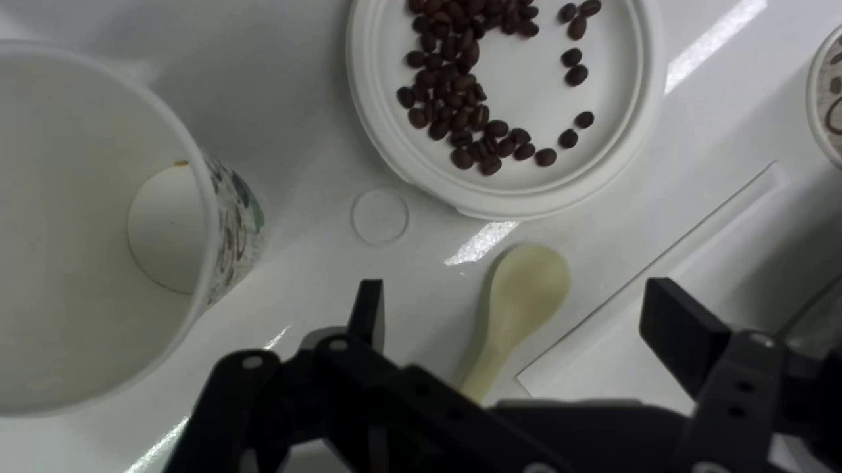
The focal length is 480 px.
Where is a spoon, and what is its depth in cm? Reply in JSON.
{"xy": [530, 276], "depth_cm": 23.4}
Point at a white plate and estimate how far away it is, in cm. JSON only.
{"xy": [518, 71], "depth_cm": 23.5}
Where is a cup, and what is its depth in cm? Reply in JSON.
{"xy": [133, 232], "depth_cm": 21.5}
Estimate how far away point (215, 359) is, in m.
0.230
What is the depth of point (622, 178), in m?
0.240
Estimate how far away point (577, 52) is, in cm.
23.3
